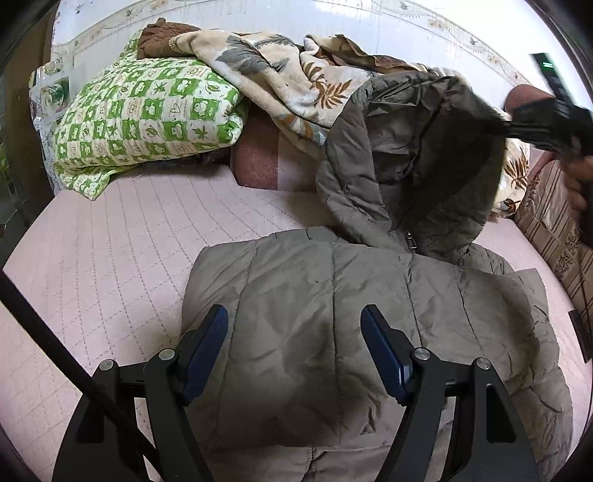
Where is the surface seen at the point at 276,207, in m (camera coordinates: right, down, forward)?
(-0.033, -0.069, 0.388)

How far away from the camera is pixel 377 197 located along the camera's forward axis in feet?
0.871

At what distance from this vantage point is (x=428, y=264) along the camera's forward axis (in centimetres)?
21.4

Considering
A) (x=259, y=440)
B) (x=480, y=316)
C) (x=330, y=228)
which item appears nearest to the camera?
(x=259, y=440)

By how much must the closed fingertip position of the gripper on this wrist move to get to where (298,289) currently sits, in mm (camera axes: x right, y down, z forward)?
(3, -2, 46)

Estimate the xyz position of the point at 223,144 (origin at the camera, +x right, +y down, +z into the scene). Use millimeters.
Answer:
(-117, -168, 330)

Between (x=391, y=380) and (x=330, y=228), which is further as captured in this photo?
(x=330, y=228)

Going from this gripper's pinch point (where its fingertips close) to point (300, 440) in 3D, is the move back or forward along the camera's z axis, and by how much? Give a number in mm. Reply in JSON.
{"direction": "back", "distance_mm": 29}

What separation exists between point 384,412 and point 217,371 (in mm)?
112

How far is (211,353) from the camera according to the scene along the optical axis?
0.283 ft

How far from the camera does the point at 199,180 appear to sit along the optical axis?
40.5cm

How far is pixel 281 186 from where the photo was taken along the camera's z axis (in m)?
0.452

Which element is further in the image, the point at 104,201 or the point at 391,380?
the point at 104,201

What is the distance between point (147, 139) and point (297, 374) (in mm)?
406

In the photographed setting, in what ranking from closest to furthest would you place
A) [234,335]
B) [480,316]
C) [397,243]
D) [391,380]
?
[391,380] < [234,335] < [480,316] < [397,243]

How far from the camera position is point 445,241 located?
10.20 inches

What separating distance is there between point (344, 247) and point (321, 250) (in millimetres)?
24

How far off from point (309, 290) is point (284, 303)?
22 millimetres

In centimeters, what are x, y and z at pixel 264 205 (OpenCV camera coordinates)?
(-5.3, -7.3, 38.8)

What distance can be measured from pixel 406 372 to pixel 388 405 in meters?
0.069

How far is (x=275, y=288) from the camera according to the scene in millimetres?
176

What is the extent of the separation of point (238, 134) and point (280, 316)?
32.4 cm

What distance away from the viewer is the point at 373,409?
11.1cm

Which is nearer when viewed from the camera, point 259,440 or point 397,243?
point 259,440

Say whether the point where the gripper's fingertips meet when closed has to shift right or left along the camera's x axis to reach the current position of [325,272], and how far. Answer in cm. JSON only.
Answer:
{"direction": "right", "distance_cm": 2.6}

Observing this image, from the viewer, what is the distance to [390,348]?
0.085 metres

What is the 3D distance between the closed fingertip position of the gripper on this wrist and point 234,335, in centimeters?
5.1
